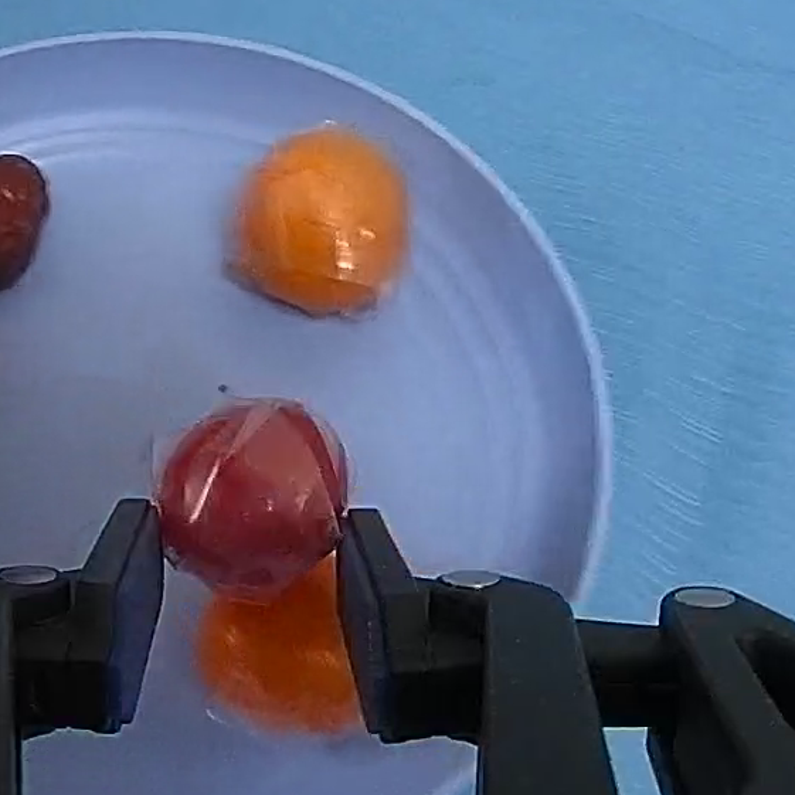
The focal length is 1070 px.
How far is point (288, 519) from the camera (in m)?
0.14
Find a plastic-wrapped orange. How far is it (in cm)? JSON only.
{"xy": [325, 199], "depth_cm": 22.4}
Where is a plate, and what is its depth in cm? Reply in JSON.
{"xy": [466, 391], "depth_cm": 22.2}
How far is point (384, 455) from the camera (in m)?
0.22
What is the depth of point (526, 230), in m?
0.23
